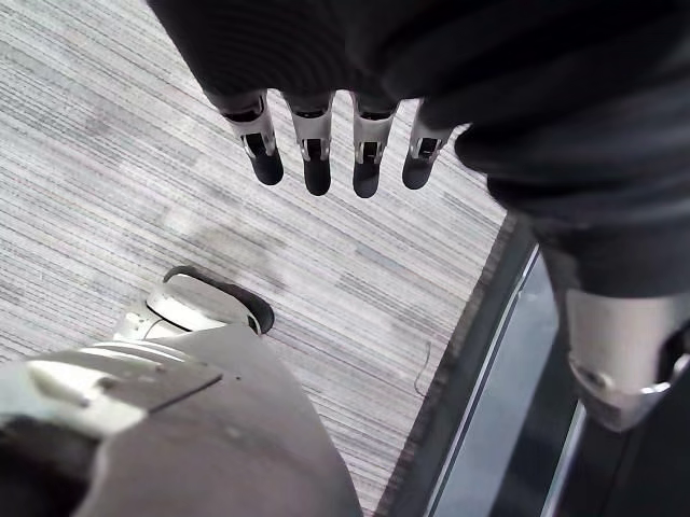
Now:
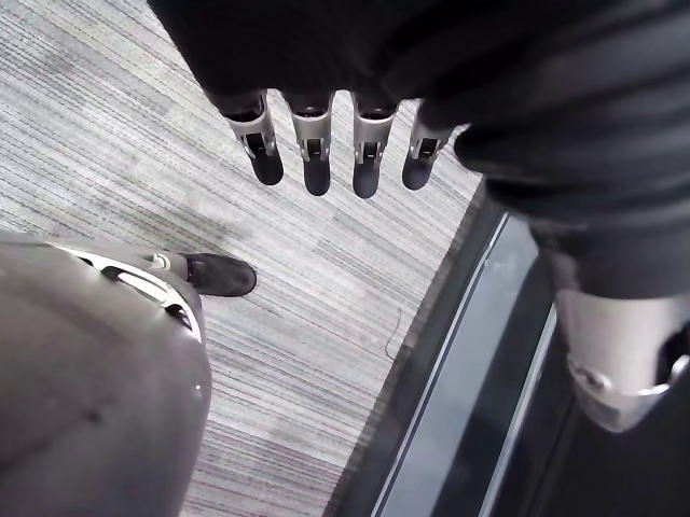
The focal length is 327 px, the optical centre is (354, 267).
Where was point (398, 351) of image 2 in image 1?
[429, 387]
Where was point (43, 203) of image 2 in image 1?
[85, 253]
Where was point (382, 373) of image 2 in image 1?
[412, 411]
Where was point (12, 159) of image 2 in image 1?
[58, 216]
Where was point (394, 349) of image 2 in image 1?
[424, 385]
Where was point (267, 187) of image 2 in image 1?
[289, 226]
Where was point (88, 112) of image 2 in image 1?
[125, 169]
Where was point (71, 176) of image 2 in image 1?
[110, 227]
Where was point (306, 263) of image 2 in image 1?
[329, 298]
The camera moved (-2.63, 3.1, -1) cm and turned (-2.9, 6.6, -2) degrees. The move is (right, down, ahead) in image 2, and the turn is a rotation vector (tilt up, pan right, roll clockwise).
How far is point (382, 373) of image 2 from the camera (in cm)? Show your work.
Match in image 1: (412, 411)
Lens distortion: small
Corrected for the turn = (412, 411) rotated by (2.9, -6.6, 2) degrees = (368, 391)
Disparity in y = 391 − 373 = 18 px
Pixels from centre = 391 − 267 = 124 px
Depth = (focal length × move down − pixels from centre × move ahead) / disparity = (327 × 3.1 − 124 × (-1)) / 18 = (1013.7 − (-124)) / 18 = 1137.7 / 18 = 63.2 cm
